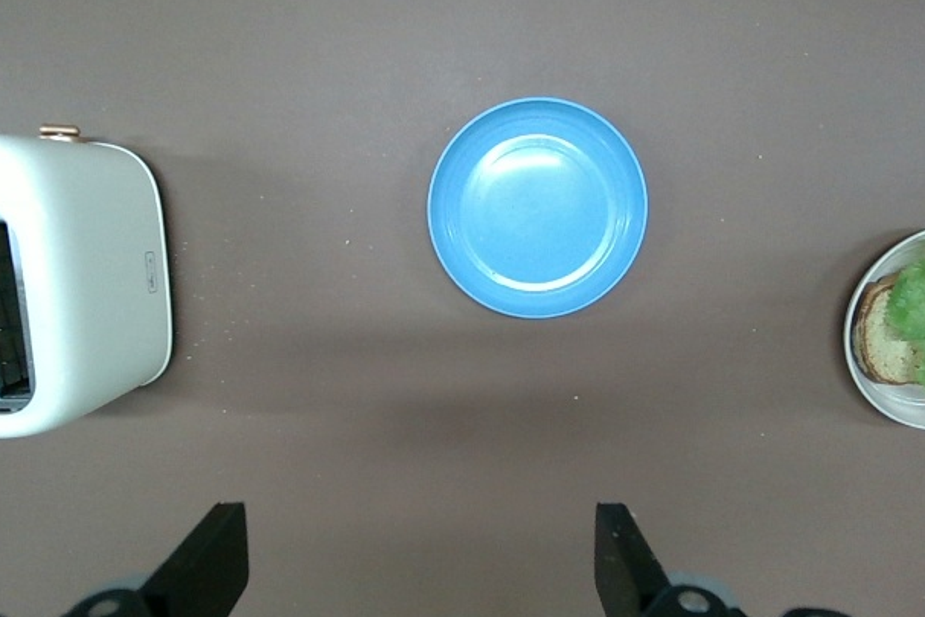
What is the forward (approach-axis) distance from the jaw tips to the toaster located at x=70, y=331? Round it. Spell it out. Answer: Twenty-seven centimetres
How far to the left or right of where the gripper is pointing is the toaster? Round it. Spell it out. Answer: Left by twenty-eight centimetres
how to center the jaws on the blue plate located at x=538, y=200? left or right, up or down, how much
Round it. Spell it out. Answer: Right by eight centimetres, up by eleven centimetres
